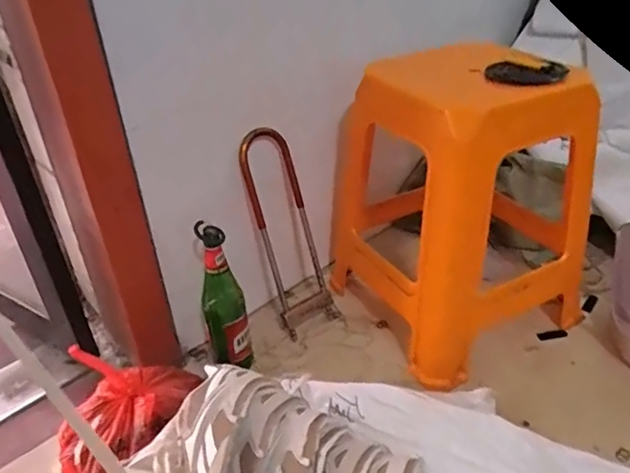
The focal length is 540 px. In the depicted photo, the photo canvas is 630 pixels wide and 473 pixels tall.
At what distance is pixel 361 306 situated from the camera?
1054mm

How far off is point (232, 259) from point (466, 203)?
0.440 m

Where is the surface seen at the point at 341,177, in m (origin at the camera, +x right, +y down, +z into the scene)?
(0.054, -0.122, 1.130)

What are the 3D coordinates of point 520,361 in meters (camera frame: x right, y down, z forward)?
(0.379, 0.230, 1.003)

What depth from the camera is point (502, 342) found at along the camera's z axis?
39.97 inches

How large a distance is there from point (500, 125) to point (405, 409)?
405 mm

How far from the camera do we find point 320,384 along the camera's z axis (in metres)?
0.762

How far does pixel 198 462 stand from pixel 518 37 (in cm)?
126.5

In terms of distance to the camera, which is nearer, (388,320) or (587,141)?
(587,141)

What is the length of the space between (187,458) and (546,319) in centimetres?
71.0

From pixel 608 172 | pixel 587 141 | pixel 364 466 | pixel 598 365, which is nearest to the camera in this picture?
pixel 364 466

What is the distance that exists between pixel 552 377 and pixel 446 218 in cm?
41.0

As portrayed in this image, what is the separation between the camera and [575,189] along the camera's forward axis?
2.961 feet

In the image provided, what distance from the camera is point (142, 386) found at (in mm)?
841

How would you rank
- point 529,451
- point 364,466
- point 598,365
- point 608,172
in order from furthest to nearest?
point 608,172 > point 598,365 > point 529,451 > point 364,466

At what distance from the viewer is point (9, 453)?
33.65 inches

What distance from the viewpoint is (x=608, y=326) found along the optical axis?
102.6 centimetres

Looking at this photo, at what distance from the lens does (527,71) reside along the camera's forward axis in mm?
812

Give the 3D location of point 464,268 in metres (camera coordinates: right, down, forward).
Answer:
(0.230, 0.049, 0.840)

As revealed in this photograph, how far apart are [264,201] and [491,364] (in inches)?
20.82

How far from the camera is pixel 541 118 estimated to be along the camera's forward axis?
76.4 cm

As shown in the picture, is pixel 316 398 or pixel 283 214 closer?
pixel 316 398

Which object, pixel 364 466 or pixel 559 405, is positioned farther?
pixel 559 405
